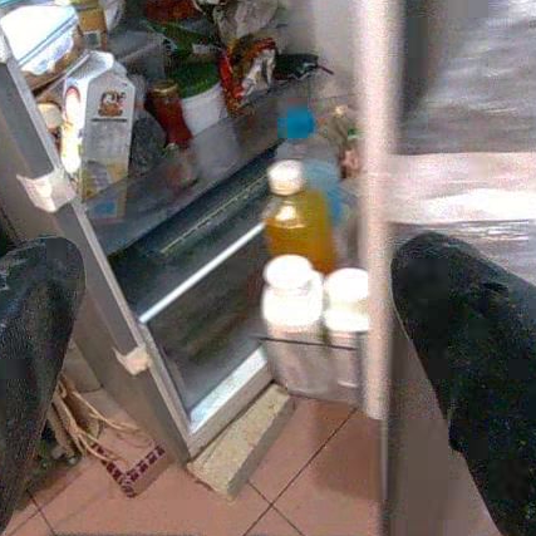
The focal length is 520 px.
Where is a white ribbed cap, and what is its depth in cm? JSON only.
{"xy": [286, 181], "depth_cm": 46.4}
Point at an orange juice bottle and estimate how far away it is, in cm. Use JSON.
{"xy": [298, 214], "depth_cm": 49.4}
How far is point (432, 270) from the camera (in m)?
0.088
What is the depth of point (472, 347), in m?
0.074
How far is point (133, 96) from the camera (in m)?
0.666
